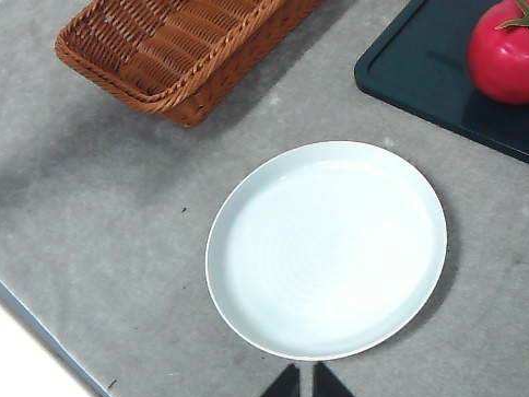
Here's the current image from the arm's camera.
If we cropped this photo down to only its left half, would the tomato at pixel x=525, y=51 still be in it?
no

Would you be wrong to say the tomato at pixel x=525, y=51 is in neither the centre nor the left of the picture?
no

